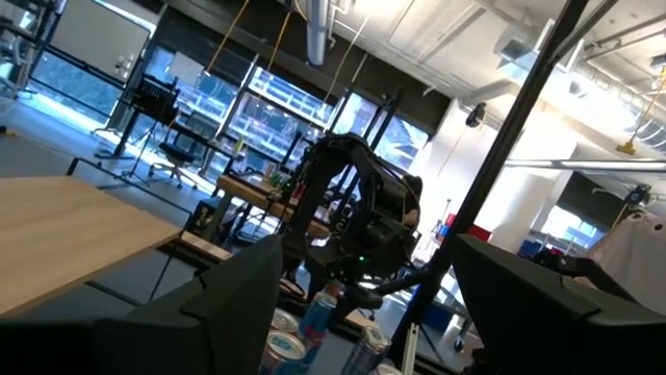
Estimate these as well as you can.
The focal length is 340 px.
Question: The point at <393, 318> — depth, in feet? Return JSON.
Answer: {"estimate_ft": 11}

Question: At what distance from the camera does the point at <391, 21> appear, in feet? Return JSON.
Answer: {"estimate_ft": 13}

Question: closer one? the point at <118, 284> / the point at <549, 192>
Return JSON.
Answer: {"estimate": "point at <118, 284>"}

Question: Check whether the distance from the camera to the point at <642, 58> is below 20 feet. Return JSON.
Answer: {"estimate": true}

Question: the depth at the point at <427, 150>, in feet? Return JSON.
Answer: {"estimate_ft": 17}

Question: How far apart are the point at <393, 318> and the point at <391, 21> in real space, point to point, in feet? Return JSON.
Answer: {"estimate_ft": 11}

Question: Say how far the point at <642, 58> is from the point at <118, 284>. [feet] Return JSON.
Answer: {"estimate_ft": 13}

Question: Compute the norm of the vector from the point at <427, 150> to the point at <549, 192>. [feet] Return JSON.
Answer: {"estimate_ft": 6}

